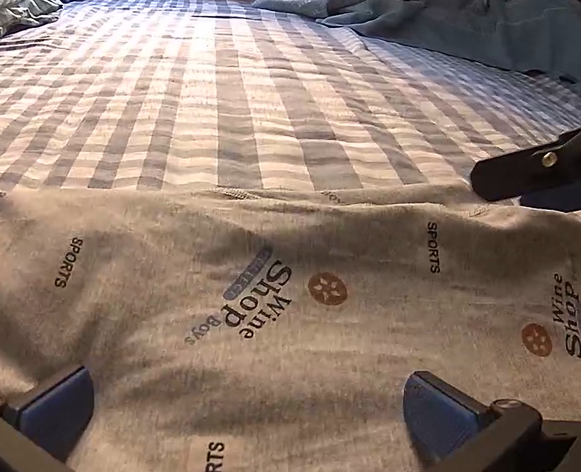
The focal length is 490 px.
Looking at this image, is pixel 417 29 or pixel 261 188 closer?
pixel 261 188

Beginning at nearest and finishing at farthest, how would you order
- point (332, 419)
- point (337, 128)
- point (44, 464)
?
point (44, 464) → point (332, 419) → point (337, 128)

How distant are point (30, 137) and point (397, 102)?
1.236ft

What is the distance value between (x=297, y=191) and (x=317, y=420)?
0.169 metres

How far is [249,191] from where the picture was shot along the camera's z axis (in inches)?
10.98

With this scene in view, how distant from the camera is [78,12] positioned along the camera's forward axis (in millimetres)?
823

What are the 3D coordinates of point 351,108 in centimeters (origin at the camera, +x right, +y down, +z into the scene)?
(6.0, -12.3, 45.9)

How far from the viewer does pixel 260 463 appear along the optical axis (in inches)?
5.19

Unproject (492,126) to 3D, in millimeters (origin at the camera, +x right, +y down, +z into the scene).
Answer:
(234, -126, 516)

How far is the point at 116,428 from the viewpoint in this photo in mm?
133

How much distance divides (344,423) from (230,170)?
19.5 cm

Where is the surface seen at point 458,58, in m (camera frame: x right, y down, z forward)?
(0.346, -0.361, 0.907)

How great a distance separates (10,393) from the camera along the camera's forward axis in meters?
0.131

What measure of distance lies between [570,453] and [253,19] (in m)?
0.971

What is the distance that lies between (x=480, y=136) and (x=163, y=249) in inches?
15.42

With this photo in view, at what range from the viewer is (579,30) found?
3.277 ft

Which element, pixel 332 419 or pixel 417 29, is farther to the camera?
pixel 417 29

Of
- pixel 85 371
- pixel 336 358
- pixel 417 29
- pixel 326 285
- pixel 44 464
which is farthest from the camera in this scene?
pixel 417 29

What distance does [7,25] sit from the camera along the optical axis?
63.1 cm

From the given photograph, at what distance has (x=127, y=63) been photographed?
0.507 m

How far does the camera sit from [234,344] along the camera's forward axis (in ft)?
0.547

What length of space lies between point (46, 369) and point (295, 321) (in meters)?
0.094

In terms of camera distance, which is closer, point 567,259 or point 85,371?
point 85,371
